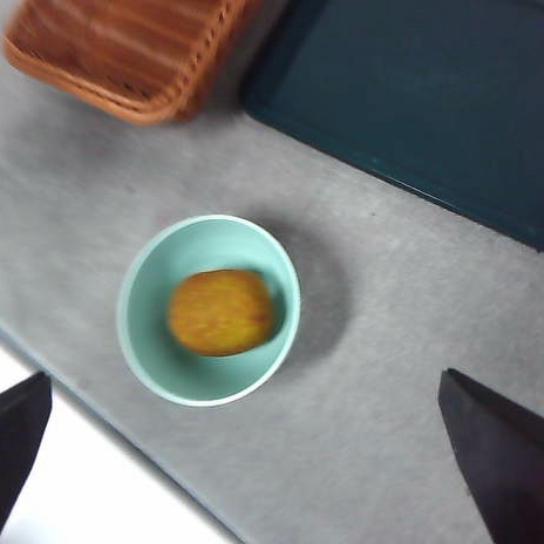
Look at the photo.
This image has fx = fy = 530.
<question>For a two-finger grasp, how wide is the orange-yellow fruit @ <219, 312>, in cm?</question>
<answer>I'd estimate 7.1 centimetres.</answer>
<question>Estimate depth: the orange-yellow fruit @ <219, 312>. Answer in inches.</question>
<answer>Looks like 13.3 inches.</answer>
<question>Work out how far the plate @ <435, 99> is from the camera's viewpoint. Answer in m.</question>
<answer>The plate @ <435, 99> sits about 0.367 metres away.</answer>
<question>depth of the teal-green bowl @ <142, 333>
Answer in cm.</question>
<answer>That's 34.1 centimetres.</answer>
